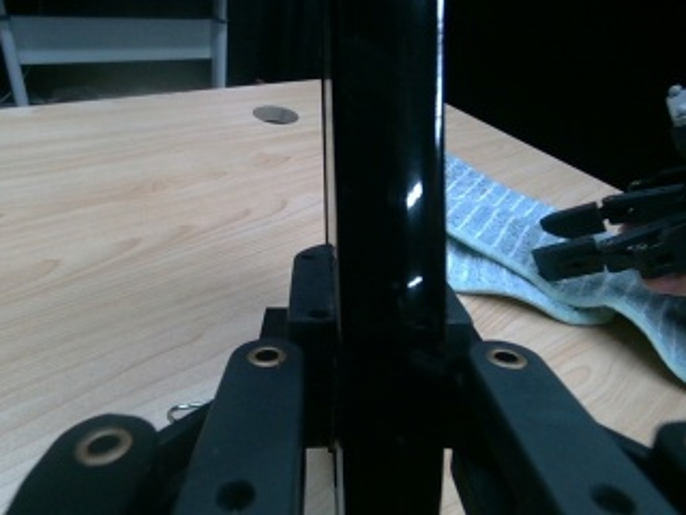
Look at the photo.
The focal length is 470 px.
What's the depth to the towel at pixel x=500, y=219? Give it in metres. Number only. 0.356
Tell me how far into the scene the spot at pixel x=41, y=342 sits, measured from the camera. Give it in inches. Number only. 8.8
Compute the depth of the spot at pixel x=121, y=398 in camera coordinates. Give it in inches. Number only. 8.2
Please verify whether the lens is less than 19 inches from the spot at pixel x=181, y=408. Yep.
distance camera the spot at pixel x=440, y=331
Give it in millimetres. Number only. 70
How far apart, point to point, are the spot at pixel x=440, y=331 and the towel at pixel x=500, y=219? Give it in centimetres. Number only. 30.6
